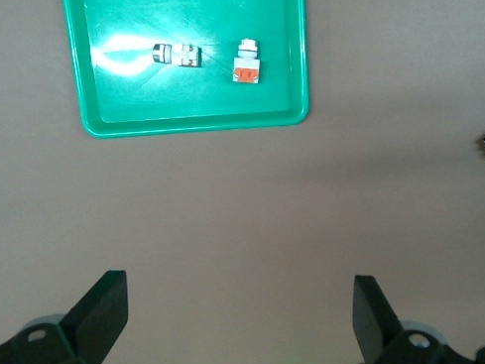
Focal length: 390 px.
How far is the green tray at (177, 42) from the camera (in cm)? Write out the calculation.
True span ~ 33.7 cm
Edges: (70, 48), (305, 35)
Apparent span = sqrt((305 - 70)**2 + (48 - 35)**2) = 235 px
Distance = focal length * true span / apparent span = 390 * 33.7 / 235 = 55.9 cm
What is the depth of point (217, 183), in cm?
61.5
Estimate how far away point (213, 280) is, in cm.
64.7
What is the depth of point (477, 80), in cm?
60.7
